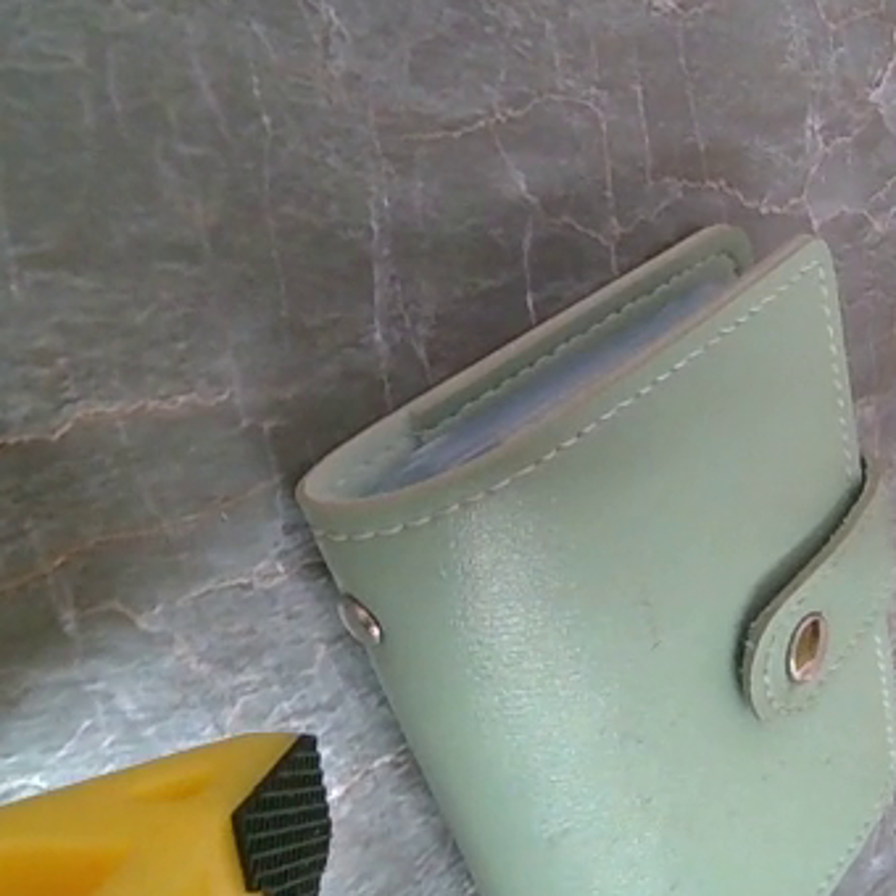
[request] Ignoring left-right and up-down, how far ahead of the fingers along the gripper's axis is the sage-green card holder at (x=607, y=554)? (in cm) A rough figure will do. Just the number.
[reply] 3
